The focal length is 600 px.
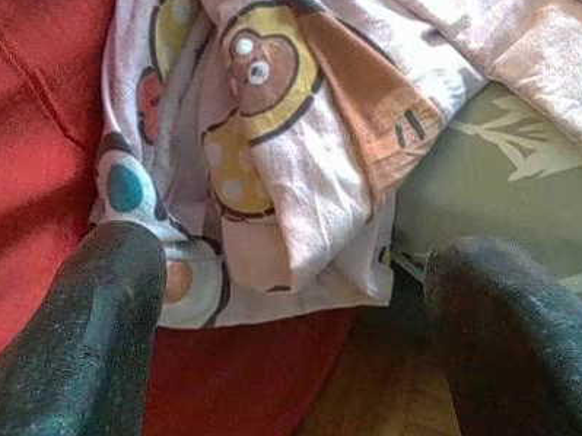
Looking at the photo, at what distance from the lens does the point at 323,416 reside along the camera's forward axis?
725 mm

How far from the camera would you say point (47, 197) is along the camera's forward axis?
0.328m

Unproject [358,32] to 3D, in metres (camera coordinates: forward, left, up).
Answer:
(0.306, -0.034, 0.095)

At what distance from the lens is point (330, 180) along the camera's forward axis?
1.003ft

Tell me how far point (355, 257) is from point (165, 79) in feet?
0.523

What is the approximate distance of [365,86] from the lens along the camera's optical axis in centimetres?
30.3

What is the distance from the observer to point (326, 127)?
12.03 inches

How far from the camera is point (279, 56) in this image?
1.019 feet

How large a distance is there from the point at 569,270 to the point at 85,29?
1.040 ft

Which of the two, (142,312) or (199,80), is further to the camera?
(199,80)

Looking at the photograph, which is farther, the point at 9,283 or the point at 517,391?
the point at 9,283

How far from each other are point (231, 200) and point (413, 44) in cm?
13.1

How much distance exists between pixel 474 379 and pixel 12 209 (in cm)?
27.6

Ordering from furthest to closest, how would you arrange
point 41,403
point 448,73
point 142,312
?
point 448,73 → point 142,312 → point 41,403

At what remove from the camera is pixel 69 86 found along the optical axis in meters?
0.334

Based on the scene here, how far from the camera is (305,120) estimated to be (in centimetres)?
30.6

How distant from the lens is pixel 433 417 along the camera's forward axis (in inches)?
27.15

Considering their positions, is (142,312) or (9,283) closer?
(142,312)

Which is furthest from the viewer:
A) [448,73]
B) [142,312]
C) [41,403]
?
[448,73]

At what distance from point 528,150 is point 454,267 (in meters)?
0.255

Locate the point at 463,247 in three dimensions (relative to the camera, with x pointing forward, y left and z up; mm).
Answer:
(96, -27, -5)

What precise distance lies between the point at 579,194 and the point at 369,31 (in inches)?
5.58

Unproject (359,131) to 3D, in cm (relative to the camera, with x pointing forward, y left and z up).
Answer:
(30.4, -3.4, 4.4)
